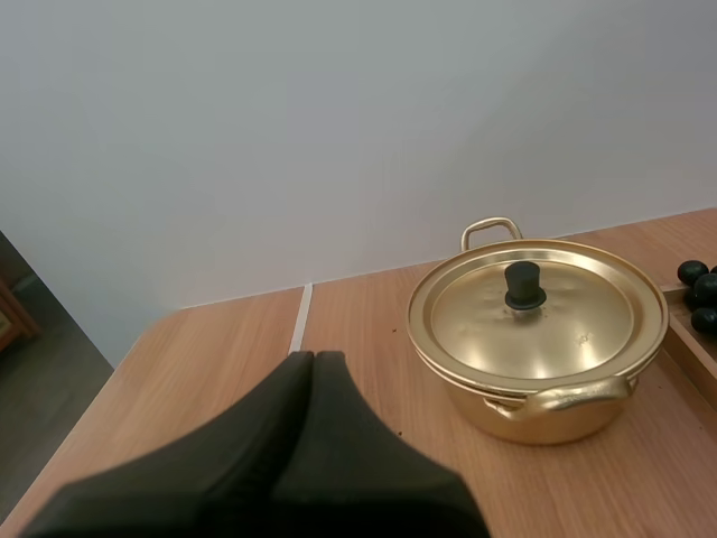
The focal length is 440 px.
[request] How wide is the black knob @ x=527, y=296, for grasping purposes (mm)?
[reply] 20 millimetres wide.
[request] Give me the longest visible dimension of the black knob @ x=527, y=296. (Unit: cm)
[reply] It measures roughly 3.3 centimetres.
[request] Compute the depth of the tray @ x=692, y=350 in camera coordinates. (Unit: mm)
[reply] I'd estimate 299 millimetres.
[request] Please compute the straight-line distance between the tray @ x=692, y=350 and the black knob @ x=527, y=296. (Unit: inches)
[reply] They're about 4.8 inches apart.
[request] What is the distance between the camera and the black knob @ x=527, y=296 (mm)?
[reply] Estimated at 296 millimetres.
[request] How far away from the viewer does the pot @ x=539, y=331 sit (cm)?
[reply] Approximately 27.8 centimetres.
